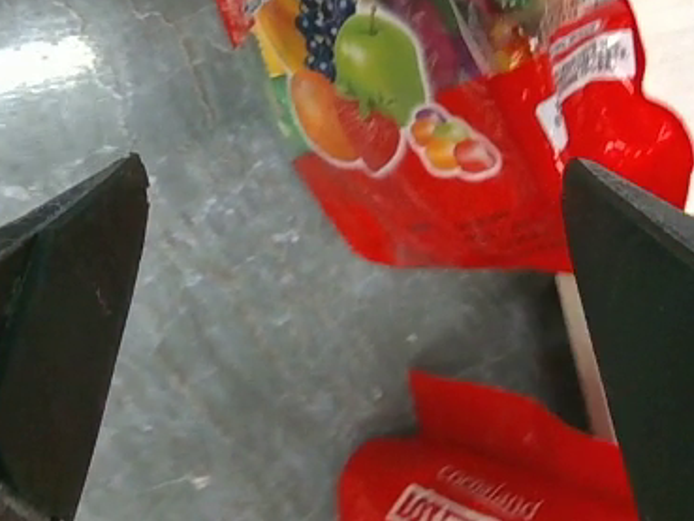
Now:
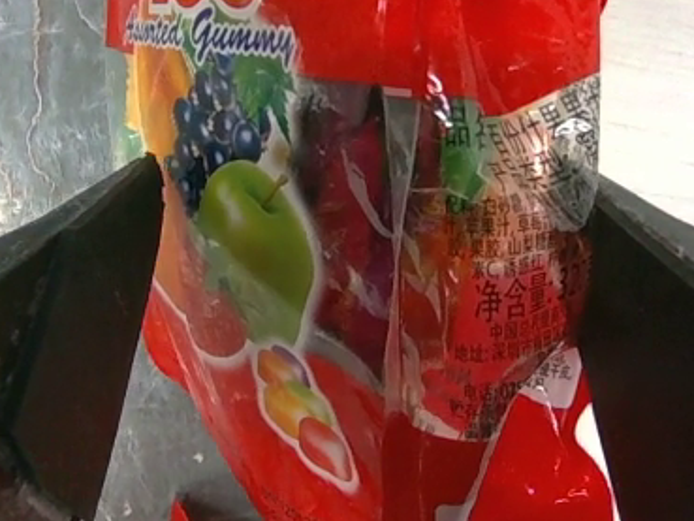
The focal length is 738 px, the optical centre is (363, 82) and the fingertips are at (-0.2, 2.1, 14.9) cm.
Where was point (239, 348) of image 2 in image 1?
[399, 140]
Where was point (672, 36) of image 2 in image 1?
out of view
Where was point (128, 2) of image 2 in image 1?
out of view
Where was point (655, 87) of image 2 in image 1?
out of view
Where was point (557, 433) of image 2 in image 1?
[632, 93]
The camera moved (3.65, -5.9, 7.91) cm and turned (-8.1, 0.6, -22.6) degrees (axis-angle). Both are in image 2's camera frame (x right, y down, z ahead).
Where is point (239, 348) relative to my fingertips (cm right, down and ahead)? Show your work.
Match in image 1: (399, 140)
Lens distortion: small
Without the rotation = (399, 140) rotated by (8.1, -0.6, 22.6) degrees = (387, 46)
Disparity in y = 46 − 348 = -302 px
Pixels from centre = 46 − 82 = -36 px
Depth = (focal length × move down − pixels from centre × move ahead) ÷ disparity = (738 × (-5.9) − (-36) × 7.91) ÷ (-302) = (-4354.2 − (-284.76)) ÷ (-302) = -4069.44 ÷ (-302) = 13.5 cm
Right of the camera = (x − centre x) × depth ÷ focal length = (239 − 363) × 13.5 ÷ 738 = -2.3 cm
Down from the camera = (y − centre y) × depth ÷ focal length = (348 − 82) × 13.5 ÷ 738 = 4.9 cm
From the fingertips = (right, down, depth) − fingertips = (-2.3, 4.9, 13.5) − (-0.2, 2.1, 14.9) = (-2.1, 2.8, -1.4) cm
Would closing now pinch that exact spot? maybe
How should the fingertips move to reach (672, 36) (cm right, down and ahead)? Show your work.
Match in image 1: out of view, so can't triangulate
Depth by eye ≈ 19.6 cm
Right of the camera = (x − centre x) × depth ÷ focal length = (672 − 363) × 19.6 ÷ 738 = 8.2 cm
Down from the camera = (y − centre y) × depth ÷ focal length = (36 − 82) × 19.6 ÷ 738 = -1.2 cm
From the fingertips = (right, down, depth) − fingertips = (8.2, -1.2, 19.6) − (-0.2, 2.1, 14.9) = (8.4, -3.3, 4.7) cm
Would closing now pinch that exact spot? no
